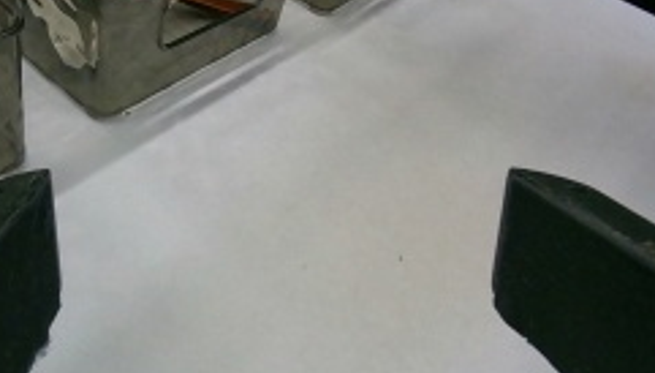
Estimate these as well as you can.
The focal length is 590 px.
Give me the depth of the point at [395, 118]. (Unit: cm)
About 35.4 centimeters
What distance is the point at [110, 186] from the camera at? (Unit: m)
About 0.256 meters
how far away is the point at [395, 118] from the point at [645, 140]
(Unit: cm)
About 18.1 centimeters
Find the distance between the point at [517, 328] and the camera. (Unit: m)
About 0.095 meters
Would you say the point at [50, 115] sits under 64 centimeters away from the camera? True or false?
True
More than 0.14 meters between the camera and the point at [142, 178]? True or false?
True
